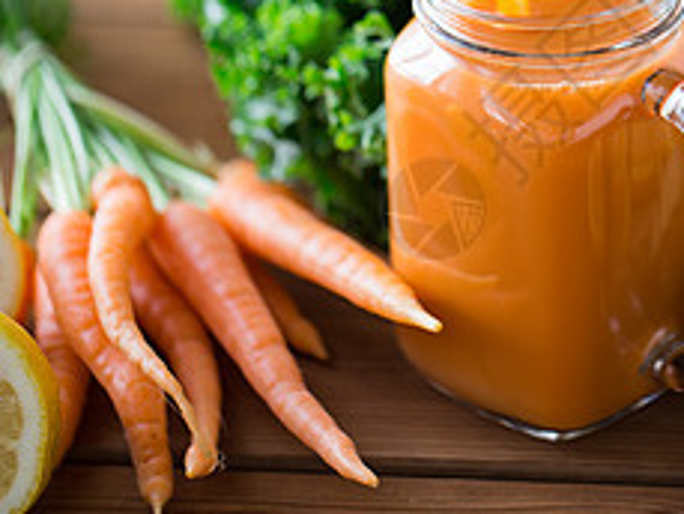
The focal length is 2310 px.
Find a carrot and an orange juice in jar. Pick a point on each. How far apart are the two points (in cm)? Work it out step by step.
Carrot: pixel (114, 294), depth ≈ 56.4 cm
Orange juice in jar: pixel (566, 165), depth ≈ 52.3 cm
Offset in the image plane ≈ 11.5 cm
Depth offset = 56.4 − 52.3 = 4.1 cm
Straight-line distance = √(offset in the image plane² + depth offset²) = √(11.5² + 4.1²) = 12.2 cm
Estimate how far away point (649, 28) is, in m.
0.526
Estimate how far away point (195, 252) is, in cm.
59.6
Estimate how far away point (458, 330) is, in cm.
56.2
